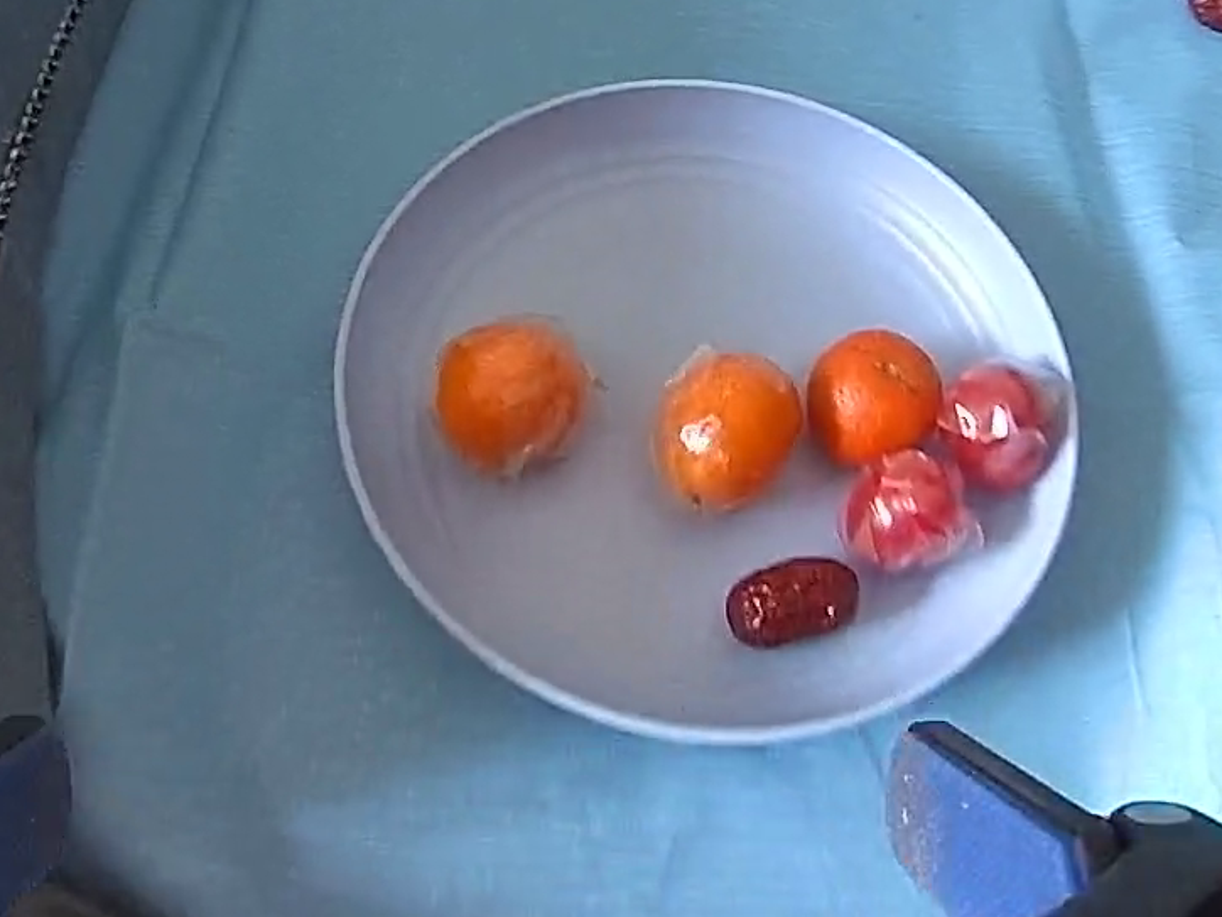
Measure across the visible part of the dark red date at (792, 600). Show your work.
True size ~ 3.4 cm
Opposite edges: (728, 617), (859, 583)
Size in pixels = sqrt((859 - 728)**2 + (617 - 583)**2) = 135 px
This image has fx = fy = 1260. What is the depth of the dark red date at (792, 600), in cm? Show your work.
Depth = focal length * true size / size in pixels = 1260 * 3.4 / 135 = 31.7 cm
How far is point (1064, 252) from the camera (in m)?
0.363
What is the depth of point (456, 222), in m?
0.348
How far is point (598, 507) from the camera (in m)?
0.321
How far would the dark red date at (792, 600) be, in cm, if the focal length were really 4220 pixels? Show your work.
Depth = focal length * true size / size in pixels = 4220 * 3.4 / 135 = 106.3 cm
